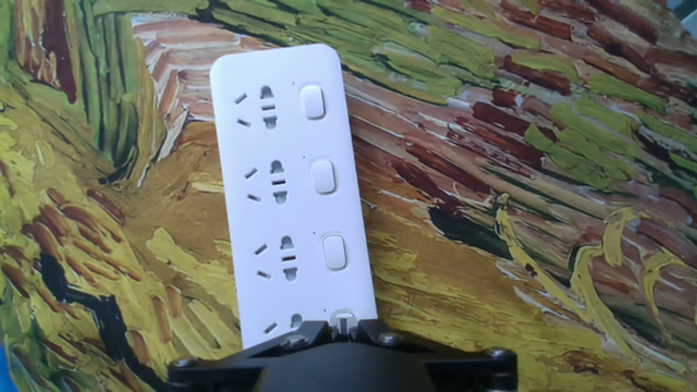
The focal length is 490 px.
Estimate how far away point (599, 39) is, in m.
0.308
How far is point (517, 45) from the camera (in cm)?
30.6
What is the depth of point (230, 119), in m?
0.265
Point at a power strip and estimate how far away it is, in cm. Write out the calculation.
Location: (303, 281)
Opposite edges: (226, 203), (358, 185)
Apparent size = √((358 − 226)² + (203 − 185)²) = 133 px
True size ≈ 7.1 cm
Distance = focal length × true size / apparent size = 490 × 7.1 / 133 = 26.2 cm
